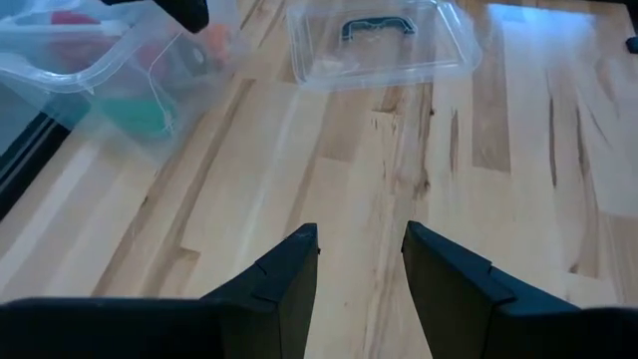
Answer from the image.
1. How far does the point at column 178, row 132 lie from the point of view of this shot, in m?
0.403 m.
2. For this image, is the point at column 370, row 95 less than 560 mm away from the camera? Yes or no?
Yes
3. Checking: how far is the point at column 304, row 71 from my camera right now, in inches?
17.8 in or so.
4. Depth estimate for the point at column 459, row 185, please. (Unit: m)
Its depth is about 0.360 m.
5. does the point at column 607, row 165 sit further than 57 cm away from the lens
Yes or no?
No
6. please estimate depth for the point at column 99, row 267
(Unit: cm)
Somewhere near 32.1 cm.
